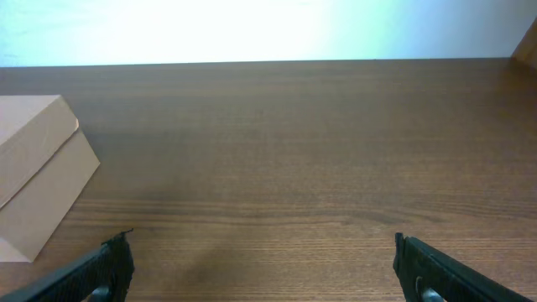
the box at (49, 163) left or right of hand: Left
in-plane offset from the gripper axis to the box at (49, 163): Left: 213 millimeters, down: 50 millimeters
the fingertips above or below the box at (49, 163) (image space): Below
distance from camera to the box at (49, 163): 264 millimeters
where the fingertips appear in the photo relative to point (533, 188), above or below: Below
